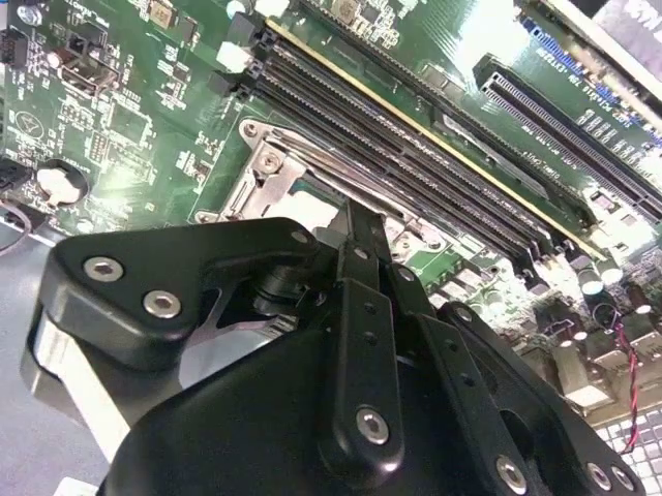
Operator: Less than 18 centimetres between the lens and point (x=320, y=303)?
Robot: yes
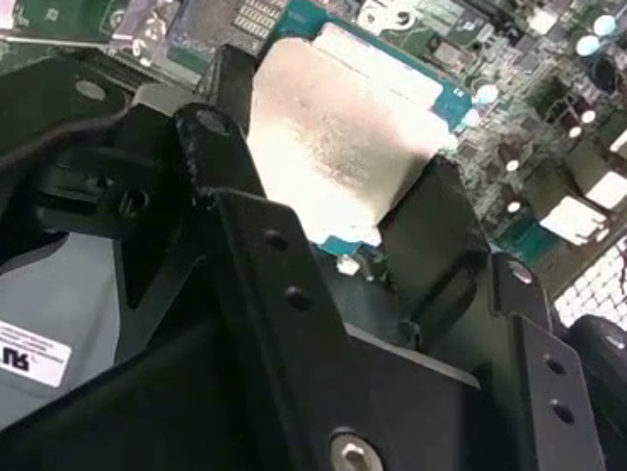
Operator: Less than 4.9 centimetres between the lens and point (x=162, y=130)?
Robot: no
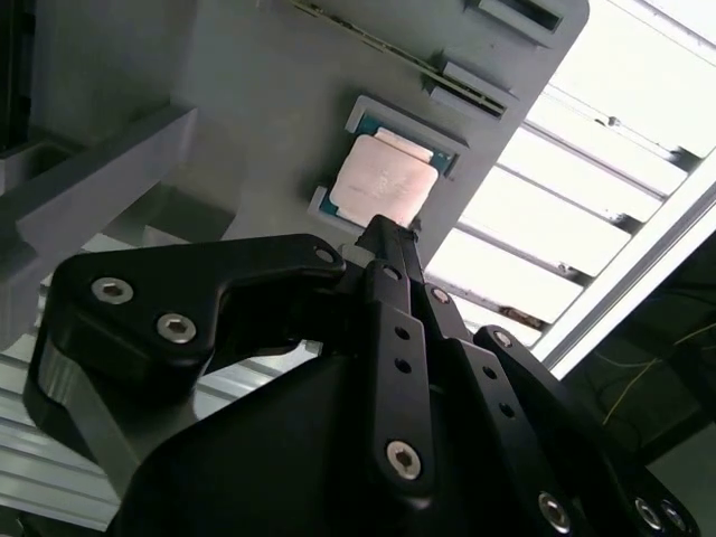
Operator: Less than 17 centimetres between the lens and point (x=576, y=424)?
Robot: yes
